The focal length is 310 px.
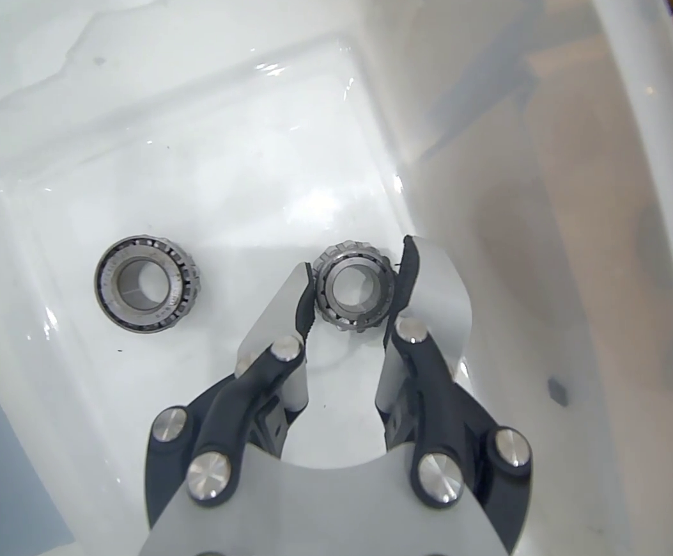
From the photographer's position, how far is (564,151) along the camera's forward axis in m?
0.059

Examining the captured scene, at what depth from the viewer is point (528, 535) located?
0.494 feet

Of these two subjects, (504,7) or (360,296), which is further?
(360,296)

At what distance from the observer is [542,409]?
0.345ft

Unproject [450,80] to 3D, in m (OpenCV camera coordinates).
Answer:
(0.032, -0.056, 0.083)

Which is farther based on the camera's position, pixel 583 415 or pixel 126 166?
pixel 126 166

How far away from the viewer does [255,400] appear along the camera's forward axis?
0.075 metres

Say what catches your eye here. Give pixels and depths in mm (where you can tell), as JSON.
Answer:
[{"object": "small steel tapered roller bearing", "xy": [351, 292], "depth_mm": 138}, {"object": "clear plastic bin", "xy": [611, 260]}]

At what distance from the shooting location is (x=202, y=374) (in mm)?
137

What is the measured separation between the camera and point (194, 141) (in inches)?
5.00

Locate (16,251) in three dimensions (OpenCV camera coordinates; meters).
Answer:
(-0.140, -0.011, 0.126)

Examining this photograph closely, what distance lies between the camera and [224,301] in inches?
5.30

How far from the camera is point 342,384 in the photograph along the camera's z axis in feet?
0.466

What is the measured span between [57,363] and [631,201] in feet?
0.662

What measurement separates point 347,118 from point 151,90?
8.4cm

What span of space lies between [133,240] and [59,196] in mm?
46

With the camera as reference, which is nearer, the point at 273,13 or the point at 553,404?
the point at 553,404

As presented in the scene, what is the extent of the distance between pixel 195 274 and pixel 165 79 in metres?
0.084
